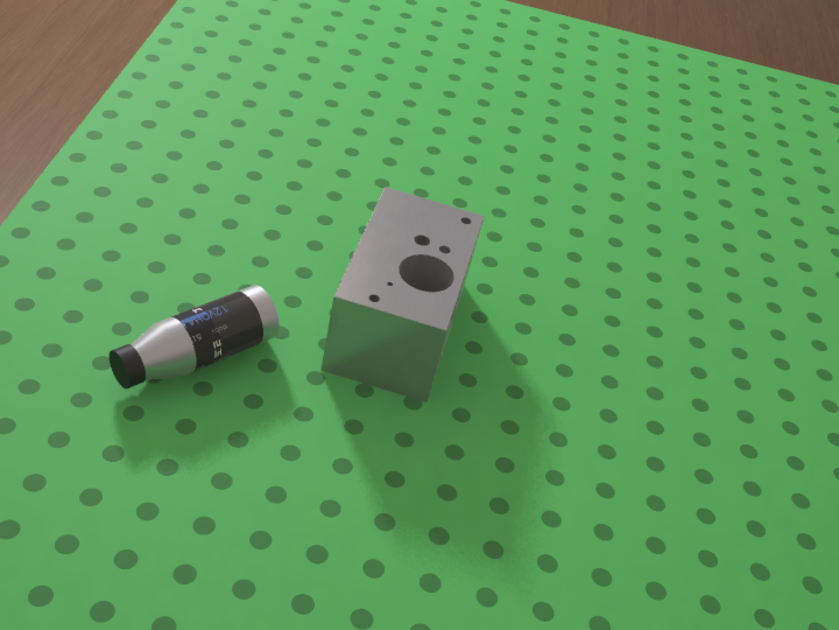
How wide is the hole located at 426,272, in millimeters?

Approx. 44 mm

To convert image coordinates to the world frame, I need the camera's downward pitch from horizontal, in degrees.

Approx. 42°

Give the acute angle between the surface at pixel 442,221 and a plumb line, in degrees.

Approx. 90°

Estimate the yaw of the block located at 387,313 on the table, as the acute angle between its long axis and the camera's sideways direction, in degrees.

Approx. 77°

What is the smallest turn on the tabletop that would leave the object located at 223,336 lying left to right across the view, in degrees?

Approx. 40°

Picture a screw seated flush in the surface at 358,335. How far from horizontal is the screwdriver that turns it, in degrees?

Approx. 0°

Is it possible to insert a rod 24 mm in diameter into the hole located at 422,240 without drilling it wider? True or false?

False

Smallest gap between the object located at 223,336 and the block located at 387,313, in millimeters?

Approx. 39 mm

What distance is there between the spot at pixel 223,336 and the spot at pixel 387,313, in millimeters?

Approx. 125 mm

